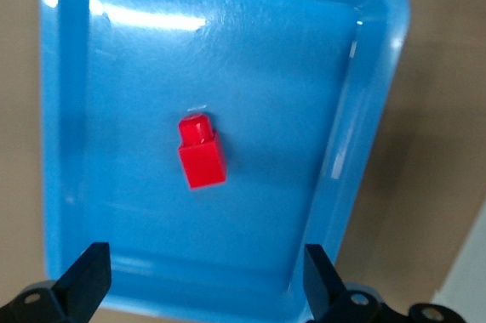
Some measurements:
Lining the jaws up with the blue tray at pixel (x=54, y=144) requires a translation of 130 mm left and 49 mm up.
For the tool tip to get to the small red block, move it 10 mm left, 41 mm up and 100 mm forward.
Measured along the approach axis, the fingertips are short of the blue tray by 107 mm.
